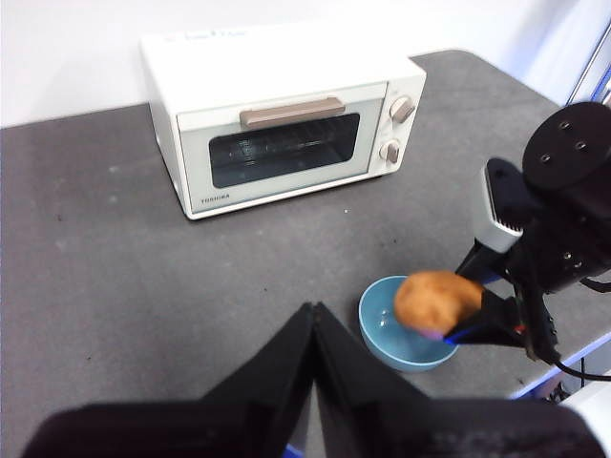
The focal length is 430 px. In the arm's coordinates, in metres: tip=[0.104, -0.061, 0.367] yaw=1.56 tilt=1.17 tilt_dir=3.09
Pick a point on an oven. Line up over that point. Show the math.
Oven: pixel (276, 114)
Going straight down, the gripper lands: below the image
Gap right in the image ≈ -0.029 m
Gap up in the image ≈ 0.408 m
Image right, in the arm's axes = (cos(yaw), sin(yaw)) = (cos(1.56), sin(1.56)) = (0.011, 1.000)
Image up, in the arm's axes = (-sin(yaw), cos(yaw)) = (-1.000, 0.011)
Move = gap right * image right + gap up * image up = -0.029 * (0.011, 1.000) + 0.408 * (-1.000, 0.011) = (-0.408, -0.025) m
Target = tip + move = (0.104, -0.061) + (-0.408, -0.025) = (-0.304, -0.086) m
Length of the move = sqrt((-0.408)^2 + (-0.025)^2) = 0.409 m
Lined up before moving (within 0.02 m)? 0.409 >= 0.02, so no
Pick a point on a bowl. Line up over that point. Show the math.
Bowl: pixel (393, 335)
Going straight down, the gripper lands: below the image
Gap right in the image ≈ 0.128 m
Gap up in the image ≈ 0.225 m
Image right, in the arm's axes = (cos(yaw), sin(yaw)) = (cos(1.56), sin(1.56)) = (0.011, 1.000)
Image up, in the arm's axes = (-sin(yaw), cos(yaw)) = (-1.000, 0.011)
Move = gap right * image right + gap up * image up = 0.128 * (0.011, 1.000) + 0.225 * (-1.000, 0.011) = (-0.224, 0.130) m
Target = tip + move = (0.104, -0.061) + (-0.224, 0.130) = (-0.120, 0.069) m
Length of the move = sqrt((-0.224)^2 + 0.130^2) = 0.259 m
Lined up before moving (within 0.02 m)? 0.259 >= 0.02, so no
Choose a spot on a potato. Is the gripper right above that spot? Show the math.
Potato: pixel (436, 299)
Going straight down, the gripper lands: below the image
Gap right in the image ≈ 0.138 m
Gap up in the image ≈ 0.187 m
Image right, in the arm's axes = (cos(yaw), sin(yaw)) = (cos(1.56), sin(1.56)) = (0.011, 1.000)
Image up, in the arm's axes = (-sin(yaw), cos(yaw)) = (-1.000, 0.011)
Move = gap right * image right + gap up * image up = 0.138 * (0.011, 1.000) + 0.187 * (-1.000, 0.011) = (-0.185, 0.140) m
Target = tip + move = (0.104, -0.061) + (-0.185, 0.140) = (-0.081, 0.079) m
Length of the move = sqrt((-0.185)^2 + 0.140^2) = 0.232 m
Lined up (within 0.02 m)? 0.232 >= 0.02, so no
